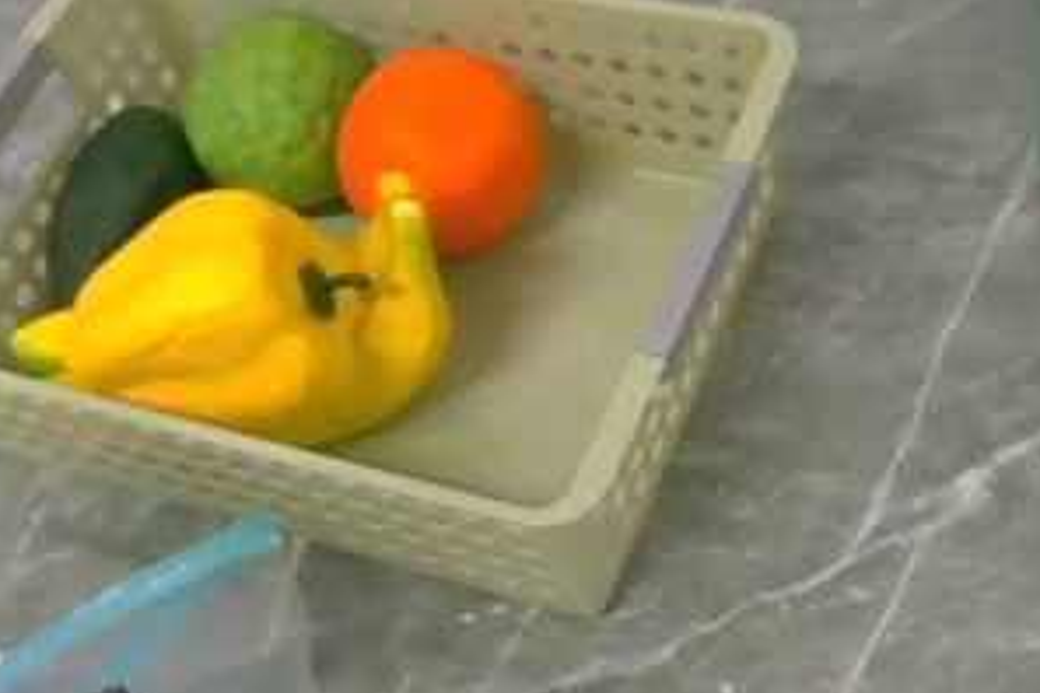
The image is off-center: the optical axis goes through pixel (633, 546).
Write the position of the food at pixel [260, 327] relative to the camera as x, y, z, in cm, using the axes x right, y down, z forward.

(-11.7, -6.9, 47.7)

